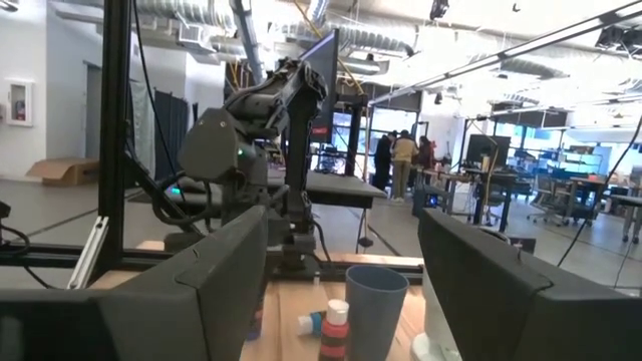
What's the left-right and up-down distance between where the gripper is pointing and the cup seen at 366,344?
A. right by 5.2cm; up by 29.1cm B. left by 5.2cm; up by 29.1cm C. right by 5.2cm; down by 29.1cm D. left by 5.2cm; down by 29.1cm
-> C
How far ahead, along the approach direction, is the small bottle seen at 335,322 from the gripper fingers?
A. 21.7cm B. 56.4cm C. 35.0cm D. 13.4cm
-> A
The cup seen at 366,344 is how far from the camera?
A. 22.8cm B. 42.2cm C. 78.2cm D. 12.3cm
-> B
Homework: in the wrist camera image, how far above or below the gripper axis is the small bottle seen at 335,322?
A. up by 24.5cm B. down by 24.5cm
-> B
